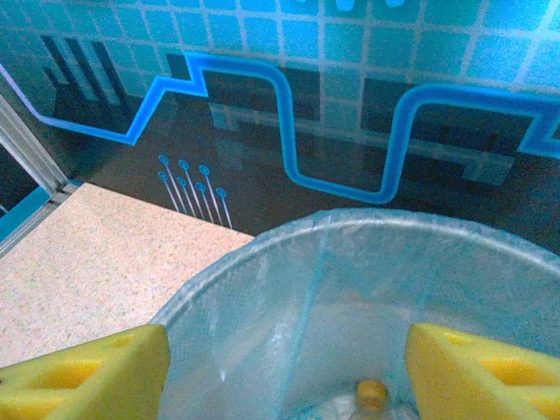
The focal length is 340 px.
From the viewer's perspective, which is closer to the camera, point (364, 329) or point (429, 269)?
point (429, 269)

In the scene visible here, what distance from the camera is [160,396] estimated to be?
0.088 m

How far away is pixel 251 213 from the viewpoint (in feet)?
1.684

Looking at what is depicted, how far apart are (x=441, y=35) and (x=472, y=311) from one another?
0.628 feet

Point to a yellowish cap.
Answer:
(371, 394)

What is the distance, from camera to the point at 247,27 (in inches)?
11.91

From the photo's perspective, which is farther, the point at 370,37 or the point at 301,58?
the point at 301,58

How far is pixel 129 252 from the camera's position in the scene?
0.560 meters

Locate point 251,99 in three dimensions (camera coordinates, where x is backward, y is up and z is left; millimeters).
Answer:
(-359, 120, 31)

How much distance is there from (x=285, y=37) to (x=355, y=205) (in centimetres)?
20.0

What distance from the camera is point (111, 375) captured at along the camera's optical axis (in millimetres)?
64

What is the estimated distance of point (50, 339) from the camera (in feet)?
1.556

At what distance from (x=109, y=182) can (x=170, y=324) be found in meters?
0.552

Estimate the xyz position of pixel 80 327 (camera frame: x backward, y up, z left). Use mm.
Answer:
(-482, -162, 286)

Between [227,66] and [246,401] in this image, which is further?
[227,66]

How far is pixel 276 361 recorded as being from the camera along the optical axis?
0.817 feet

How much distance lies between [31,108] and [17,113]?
6.2cm

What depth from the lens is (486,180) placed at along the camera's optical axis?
0.312 meters
